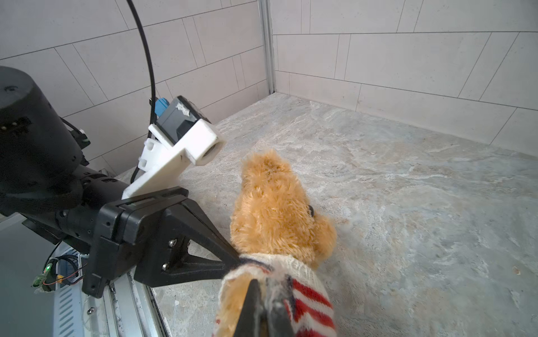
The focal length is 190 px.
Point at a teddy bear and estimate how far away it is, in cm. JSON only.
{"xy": [282, 235], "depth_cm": 17.2}
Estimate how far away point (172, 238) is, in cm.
16.2
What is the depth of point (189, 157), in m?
0.16
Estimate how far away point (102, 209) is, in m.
0.13
